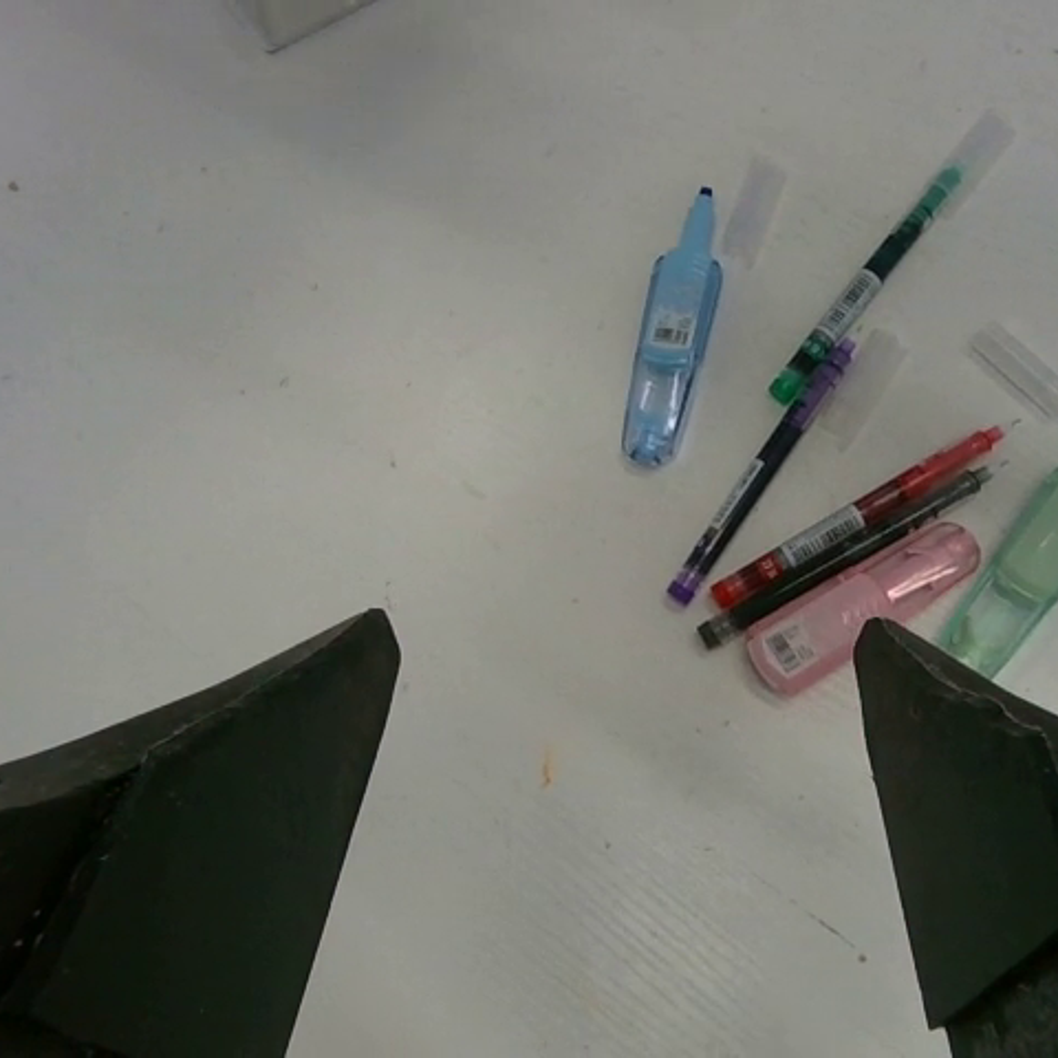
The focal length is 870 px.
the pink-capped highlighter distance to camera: 288 mm
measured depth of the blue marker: 329 mm
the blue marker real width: 26 mm
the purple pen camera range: 318 mm
